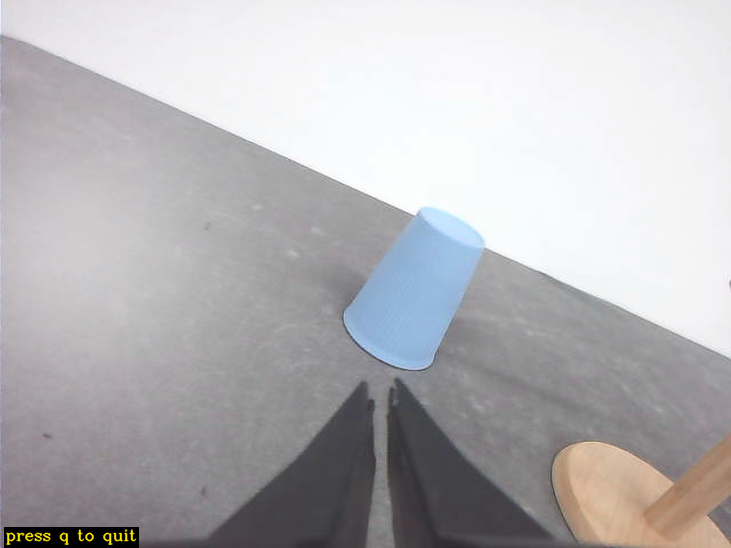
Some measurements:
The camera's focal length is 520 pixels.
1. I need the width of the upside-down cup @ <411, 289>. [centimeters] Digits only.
7.0
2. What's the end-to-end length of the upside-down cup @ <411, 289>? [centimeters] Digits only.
12.5
